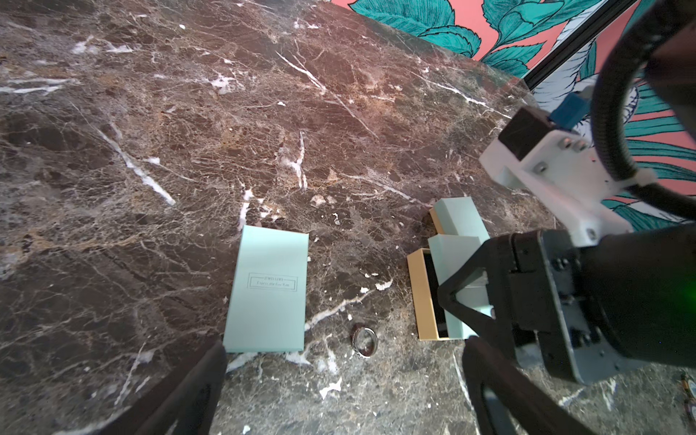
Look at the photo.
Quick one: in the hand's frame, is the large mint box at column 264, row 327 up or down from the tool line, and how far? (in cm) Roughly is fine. Move the gripper 5 centimeters down.
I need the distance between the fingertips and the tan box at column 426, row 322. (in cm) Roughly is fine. My estimate: 16 centimeters.
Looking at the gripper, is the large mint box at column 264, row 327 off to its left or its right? From what I can see, left.
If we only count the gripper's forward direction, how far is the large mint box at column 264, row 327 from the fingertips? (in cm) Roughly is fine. It's 5 centimeters.
